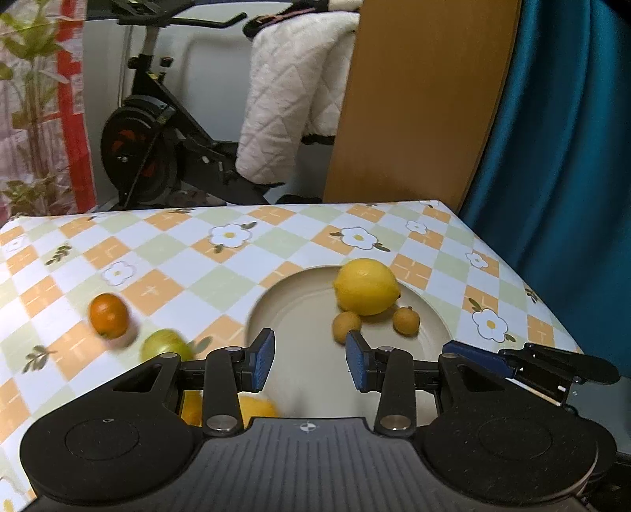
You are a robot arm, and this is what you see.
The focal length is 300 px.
(1) Which is nearer in depth, the surface at (527, 214) or the surface at (497, 368)?
Solution: The surface at (497, 368).
(2) please estimate depth for the surface at (307, 433)
Solution: About 2.3 inches.
(3) How far does the surface at (462, 54) lie from the point of view of this shot?
Solution: About 15.6 inches.
(4) Does the surface at (526, 165) fall at a range of less than 8 inches from the camera?
Solution: No.
(5) The surface at (448, 277) and the surface at (280, 86): which is further from the camera?
Solution: The surface at (280, 86).
